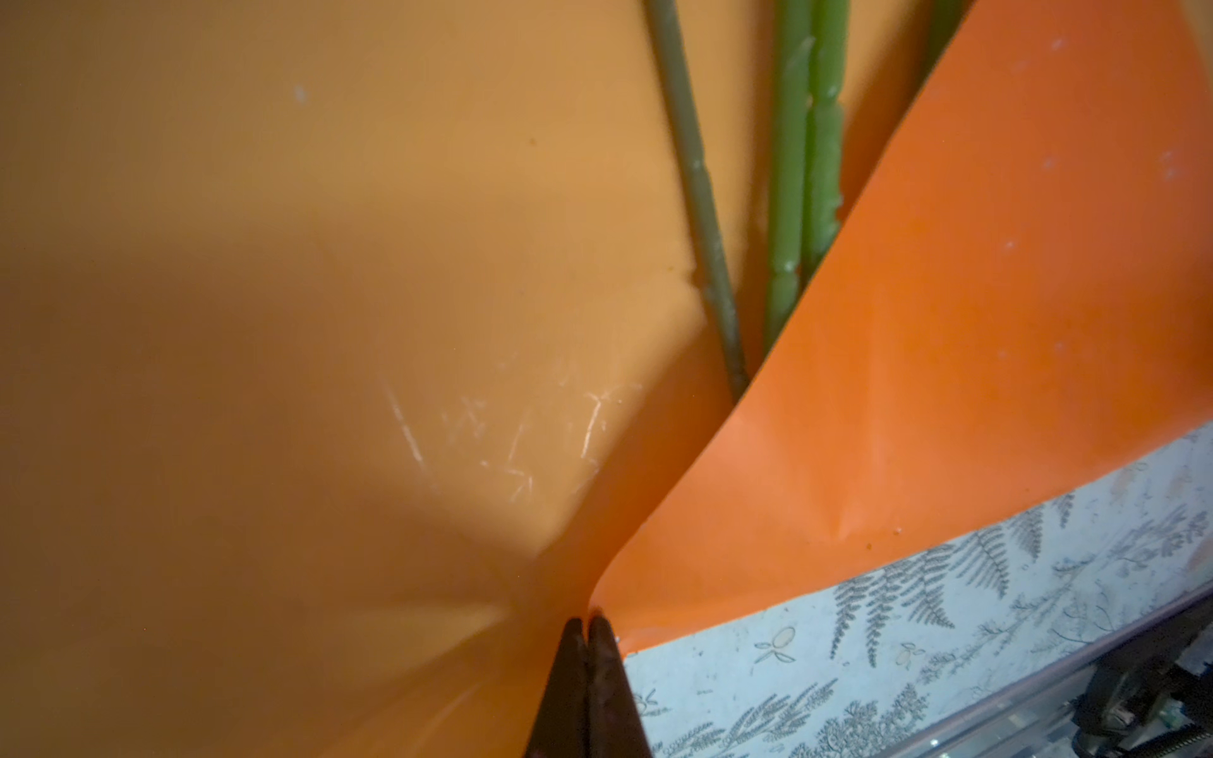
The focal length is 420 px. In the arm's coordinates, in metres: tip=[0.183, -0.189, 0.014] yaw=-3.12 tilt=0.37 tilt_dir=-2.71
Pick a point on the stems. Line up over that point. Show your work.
Stems: pixel (795, 196)
Spot straight below the gripper: (576, 614)
Gap right in the image ≈ 0.040 m
Gap up in the image ≈ 0.086 m
Image right, in the arm's axes = (cos(yaw), sin(yaw)) = (cos(-3.12), sin(-3.12)) = (-1.000, -0.022)
Image up, in the arm's axes = (-sin(yaw), cos(yaw)) = (0.022, -1.000)
Move = gap right * image right + gap up * image up = 0.040 * (-1.000, -0.022) + 0.086 * (0.022, -1.000) = (-0.038, -0.087) m
New position = tip + move = (0.183, -0.189) + (-0.038, -0.087) = (0.145, -0.276) m
Length of the move = sqrt((-0.038)^2 + (-0.087)^2) = 0.095 m
Lined up before moving (within 0.02 m)? 0.095 >= 0.02, so no
